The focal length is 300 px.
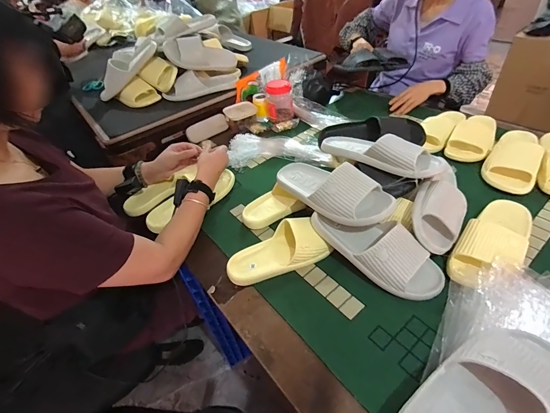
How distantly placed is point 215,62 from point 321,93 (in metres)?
0.387

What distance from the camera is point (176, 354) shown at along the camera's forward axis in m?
1.107

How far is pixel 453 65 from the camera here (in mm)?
1047

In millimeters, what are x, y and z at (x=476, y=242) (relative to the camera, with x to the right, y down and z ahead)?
(361, 64, 538)

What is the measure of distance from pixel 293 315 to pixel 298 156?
0.475m

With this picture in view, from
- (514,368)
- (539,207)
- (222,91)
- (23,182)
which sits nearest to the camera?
(514,368)

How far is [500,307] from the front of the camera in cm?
46.6

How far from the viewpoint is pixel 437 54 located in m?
1.032

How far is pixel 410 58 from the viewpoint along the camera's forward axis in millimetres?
1082

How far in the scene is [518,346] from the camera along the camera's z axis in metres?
0.405

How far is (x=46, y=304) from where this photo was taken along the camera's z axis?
22.89 inches

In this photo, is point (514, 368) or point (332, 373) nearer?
point (514, 368)

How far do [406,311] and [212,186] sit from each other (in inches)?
19.74

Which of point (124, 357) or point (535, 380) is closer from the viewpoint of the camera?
point (535, 380)

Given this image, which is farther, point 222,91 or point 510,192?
point 222,91

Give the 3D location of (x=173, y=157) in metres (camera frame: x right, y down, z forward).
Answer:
(-0.275, -0.134, 0.816)

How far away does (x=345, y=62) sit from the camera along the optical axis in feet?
3.440

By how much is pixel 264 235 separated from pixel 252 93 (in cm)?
60.9

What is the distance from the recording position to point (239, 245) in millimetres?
688

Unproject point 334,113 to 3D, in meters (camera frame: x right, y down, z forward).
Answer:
(0.208, -0.327, 1.056)

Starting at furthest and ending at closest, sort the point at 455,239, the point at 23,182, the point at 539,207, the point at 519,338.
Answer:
the point at 539,207
the point at 455,239
the point at 23,182
the point at 519,338

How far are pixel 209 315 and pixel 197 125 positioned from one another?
607 mm

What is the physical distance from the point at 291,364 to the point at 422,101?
35.37 inches
